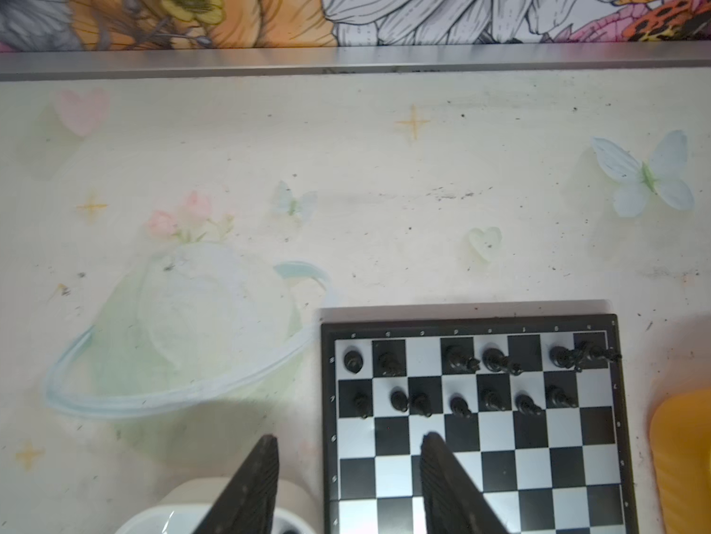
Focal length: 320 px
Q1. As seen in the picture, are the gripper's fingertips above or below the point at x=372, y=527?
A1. Above

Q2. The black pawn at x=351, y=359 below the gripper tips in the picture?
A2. No

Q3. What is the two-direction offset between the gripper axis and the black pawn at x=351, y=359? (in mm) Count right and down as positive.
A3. (3, 102)

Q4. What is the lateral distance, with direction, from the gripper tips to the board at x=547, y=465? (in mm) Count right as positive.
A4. 178

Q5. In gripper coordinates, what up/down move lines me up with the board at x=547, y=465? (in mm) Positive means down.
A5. 186

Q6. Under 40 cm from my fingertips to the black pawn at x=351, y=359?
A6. Yes

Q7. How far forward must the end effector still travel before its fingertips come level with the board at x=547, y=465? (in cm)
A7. 12.0

